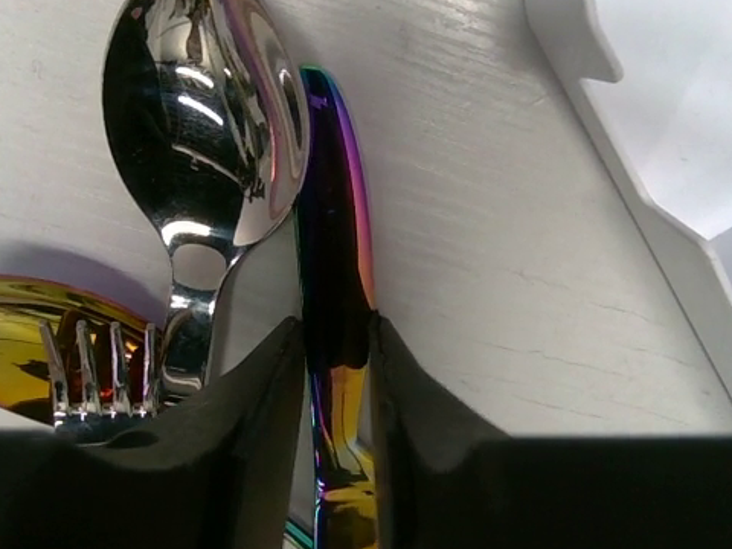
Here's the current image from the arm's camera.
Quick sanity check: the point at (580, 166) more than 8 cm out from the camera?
Yes
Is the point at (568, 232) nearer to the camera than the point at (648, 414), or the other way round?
The point at (568, 232)
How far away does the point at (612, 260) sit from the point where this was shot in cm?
~14.3 cm
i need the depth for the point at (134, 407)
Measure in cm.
~14.1 cm
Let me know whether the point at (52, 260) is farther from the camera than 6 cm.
Yes
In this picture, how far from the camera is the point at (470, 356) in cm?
~15.4 cm
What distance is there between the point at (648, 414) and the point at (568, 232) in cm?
~6.0 cm
